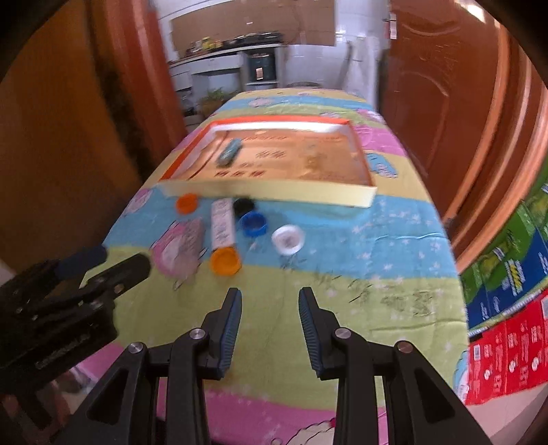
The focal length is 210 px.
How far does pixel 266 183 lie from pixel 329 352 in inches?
8.30

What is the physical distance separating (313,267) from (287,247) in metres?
0.033

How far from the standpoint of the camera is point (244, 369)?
150 millimetres

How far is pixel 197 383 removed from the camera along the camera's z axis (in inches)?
2.07

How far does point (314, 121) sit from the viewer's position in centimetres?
37.1

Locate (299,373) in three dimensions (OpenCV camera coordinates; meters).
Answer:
(0.022, 0.109, 0.145)

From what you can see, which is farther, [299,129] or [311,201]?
[299,129]

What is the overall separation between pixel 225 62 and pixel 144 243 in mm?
1866

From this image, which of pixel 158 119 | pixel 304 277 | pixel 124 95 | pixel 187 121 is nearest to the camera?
pixel 304 277

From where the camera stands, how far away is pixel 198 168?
0.326 m

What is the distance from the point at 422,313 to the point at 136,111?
550 mm

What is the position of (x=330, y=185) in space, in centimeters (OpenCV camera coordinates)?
(6.7, -6.2, 23.1)

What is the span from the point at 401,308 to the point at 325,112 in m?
0.494

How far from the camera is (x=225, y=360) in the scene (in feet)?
0.235

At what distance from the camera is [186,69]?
1330 millimetres

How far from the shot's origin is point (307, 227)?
23.6 centimetres

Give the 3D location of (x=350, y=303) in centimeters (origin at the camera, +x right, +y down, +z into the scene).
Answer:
(7.3, 6.0, 17.9)

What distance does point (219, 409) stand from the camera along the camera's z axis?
12.7 centimetres

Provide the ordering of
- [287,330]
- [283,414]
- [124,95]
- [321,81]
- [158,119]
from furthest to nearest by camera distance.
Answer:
[321,81]
[158,119]
[124,95]
[287,330]
[283,414]

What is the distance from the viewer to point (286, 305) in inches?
7.23

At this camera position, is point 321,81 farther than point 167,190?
Yes

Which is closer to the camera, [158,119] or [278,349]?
[278,349]

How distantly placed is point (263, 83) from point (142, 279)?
2.021 metres
